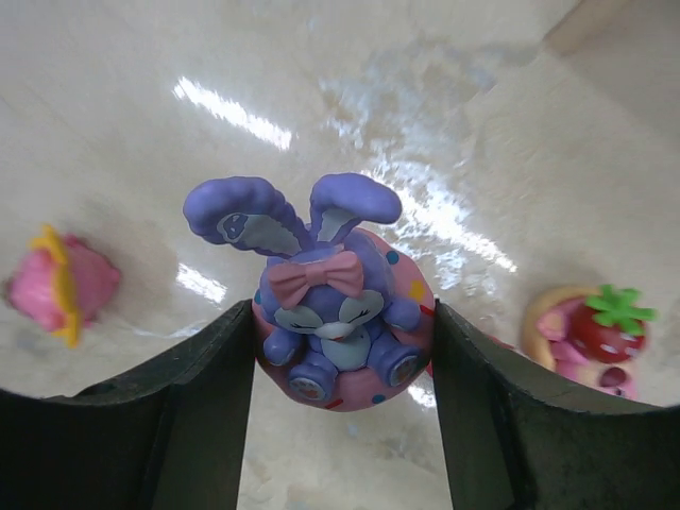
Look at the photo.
Operator: How far apart are the spot at pixel (550, 219) and the spot at pixel (302, 339) in real space, point to point?
Robot: 16.3 centimeters.
Operator: Say the depth of the spot at pixel (277, 162).
Robot: 22.2 centimeters.
Operator: Which object, the spot at pixel (38, 244) or the spot at pixel (302, 339), has more distance to the camera?
Robot: The spot at pixel (38, 244).
Operator: Distance from camera: which is greater, the spot at pixel (512, 451) or the spot at pixel (550, 219)?
Robot: The spot at pixel (550, 219).
Operator: Tell me the distance from the viewpoint to the spot at pixel (139, 37).
Robot: 21.7 centimeters.
Operator: How far is the spot at pixel (139, 37) located from the spot at pixel (122, 77)?
Robot: 2.2 centimeters.
Operator: Distance of the spot at pixel (122, 77) from the lens?
Robot: 21.8 centimeters.
